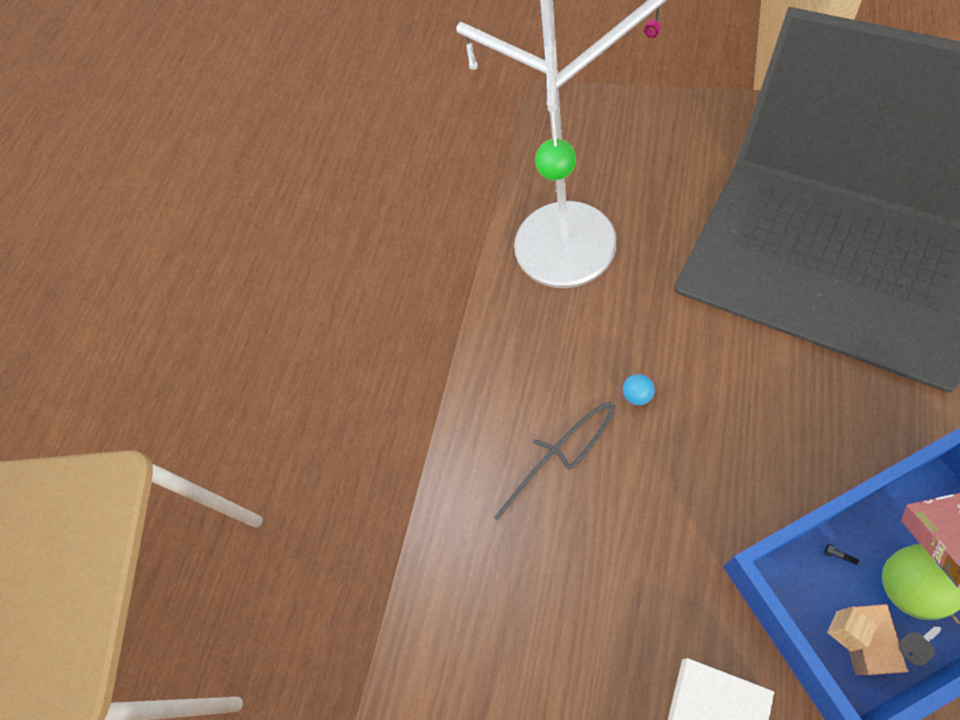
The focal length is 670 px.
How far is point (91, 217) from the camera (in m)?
2.072
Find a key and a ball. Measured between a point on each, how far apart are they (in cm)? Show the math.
Key: pixel (918, 646), depth: about 66.9 cm
Ball: pixel (555, 159), depth: about 68.8 cm
Difference across the image: about 61.2 cm
Depth difference = 68.8 - 66.9 = 1.9 cm
Total distance = sqrt(difference across the image^2 + depth difference^2) = sqrt(61.2^2 + 1.9^2) = 61.2 cm
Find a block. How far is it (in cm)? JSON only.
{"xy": [852, 629], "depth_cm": 65.9}
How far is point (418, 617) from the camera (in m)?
0.805
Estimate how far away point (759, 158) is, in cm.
97.7
